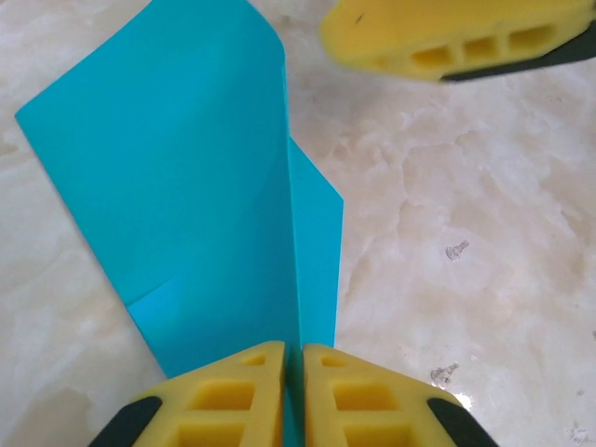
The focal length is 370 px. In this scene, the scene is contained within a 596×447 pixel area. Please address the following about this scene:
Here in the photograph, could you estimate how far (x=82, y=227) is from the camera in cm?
12.9

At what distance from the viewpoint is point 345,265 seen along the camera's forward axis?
14.6cm

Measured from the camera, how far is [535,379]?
0.142m

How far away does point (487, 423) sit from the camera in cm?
13.0

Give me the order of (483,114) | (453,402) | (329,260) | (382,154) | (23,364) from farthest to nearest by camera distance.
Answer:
(483,114)
(382,154)
(329,260)
(23,364)
(453,402)

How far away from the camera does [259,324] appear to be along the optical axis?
4.98 inches

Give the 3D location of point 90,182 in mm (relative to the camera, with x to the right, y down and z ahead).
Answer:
(-75, -17, 136)

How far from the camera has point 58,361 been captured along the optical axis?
0.361 feet

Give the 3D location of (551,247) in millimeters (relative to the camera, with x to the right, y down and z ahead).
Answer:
(125, 10, 174)

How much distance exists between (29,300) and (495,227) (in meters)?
0.190

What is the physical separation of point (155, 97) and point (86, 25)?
0.061 metres

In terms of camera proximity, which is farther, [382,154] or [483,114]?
[483,114]

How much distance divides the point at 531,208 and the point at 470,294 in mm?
67

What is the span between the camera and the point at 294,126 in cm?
17.3

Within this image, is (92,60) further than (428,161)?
No

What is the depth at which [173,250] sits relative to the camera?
132 mm

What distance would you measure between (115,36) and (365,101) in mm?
123
